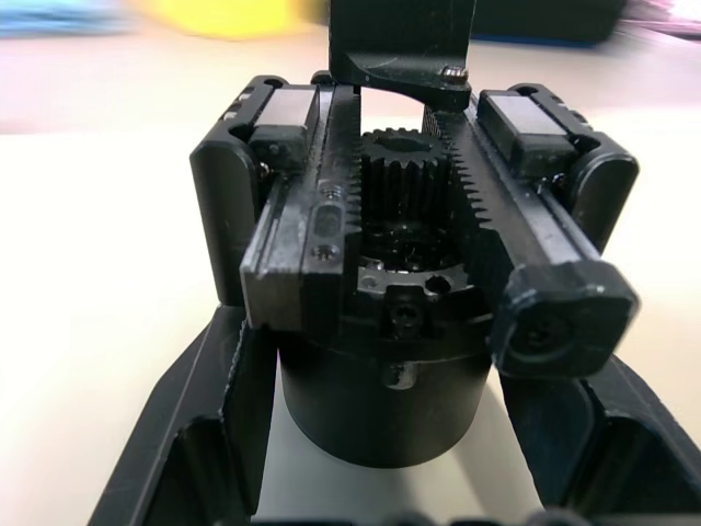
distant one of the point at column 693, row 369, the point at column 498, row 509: The point at column 693, row 369.
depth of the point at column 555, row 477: 6.8 cm.
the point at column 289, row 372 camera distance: 8.2 cm.
